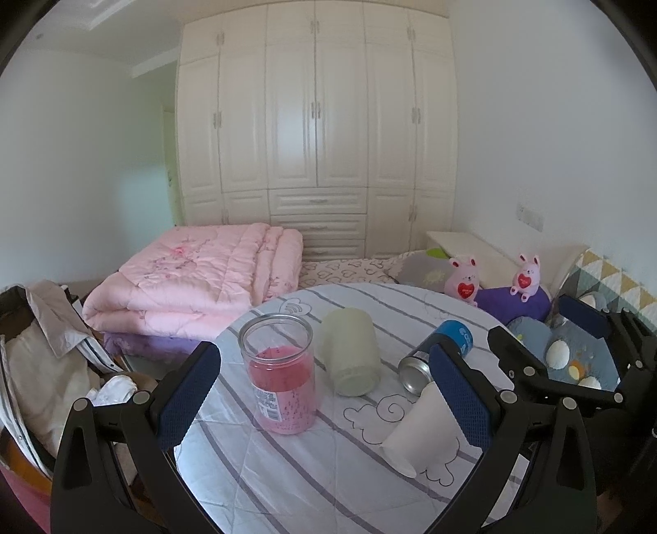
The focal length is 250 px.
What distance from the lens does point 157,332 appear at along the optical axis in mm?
822

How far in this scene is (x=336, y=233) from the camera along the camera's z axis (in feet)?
6.777

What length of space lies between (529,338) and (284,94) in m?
2.080

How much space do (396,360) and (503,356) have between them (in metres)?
0.252

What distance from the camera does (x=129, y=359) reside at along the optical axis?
952 millimetres

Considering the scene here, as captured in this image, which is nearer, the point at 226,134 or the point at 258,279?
the point at 258,279

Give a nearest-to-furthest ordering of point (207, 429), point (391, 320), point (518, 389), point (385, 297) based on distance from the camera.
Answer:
1. point (518, 389)
2. point (207, 429)
3. point (391, 320)
4. point (385, 297)

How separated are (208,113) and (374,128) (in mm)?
1326

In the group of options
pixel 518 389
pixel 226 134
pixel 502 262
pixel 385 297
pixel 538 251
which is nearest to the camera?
pixel 518 389

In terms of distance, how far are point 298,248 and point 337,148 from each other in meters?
0.909

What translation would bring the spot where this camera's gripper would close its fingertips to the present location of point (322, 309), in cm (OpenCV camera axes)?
(-0.1, 3.8, 34.3)

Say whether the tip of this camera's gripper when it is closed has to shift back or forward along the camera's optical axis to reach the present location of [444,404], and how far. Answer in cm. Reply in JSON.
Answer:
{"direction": "forward", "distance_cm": 7.2}

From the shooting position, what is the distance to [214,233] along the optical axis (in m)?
1.408

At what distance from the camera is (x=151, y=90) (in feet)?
6.575

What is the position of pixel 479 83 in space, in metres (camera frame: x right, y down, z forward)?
(1.138, -1.359, 1.185)

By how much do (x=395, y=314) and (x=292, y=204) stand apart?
1667 millimetres

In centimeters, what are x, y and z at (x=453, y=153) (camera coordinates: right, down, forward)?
(109.8, -97.7, 175.7)

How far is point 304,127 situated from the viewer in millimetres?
1698

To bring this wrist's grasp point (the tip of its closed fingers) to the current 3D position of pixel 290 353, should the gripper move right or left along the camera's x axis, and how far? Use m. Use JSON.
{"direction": "left", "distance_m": 0.028}

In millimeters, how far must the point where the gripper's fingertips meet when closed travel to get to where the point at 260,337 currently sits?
129

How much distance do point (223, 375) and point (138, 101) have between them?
331.0 cm

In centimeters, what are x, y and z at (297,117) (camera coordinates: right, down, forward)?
(-18.9, -116.0, 166.4)

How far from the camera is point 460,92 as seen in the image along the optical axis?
57.12 inches

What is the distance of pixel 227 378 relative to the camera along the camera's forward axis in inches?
12.41

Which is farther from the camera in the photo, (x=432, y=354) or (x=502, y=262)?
(x=502, y=262)

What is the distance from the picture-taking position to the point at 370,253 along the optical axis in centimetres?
214.3

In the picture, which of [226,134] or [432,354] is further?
[226,134]
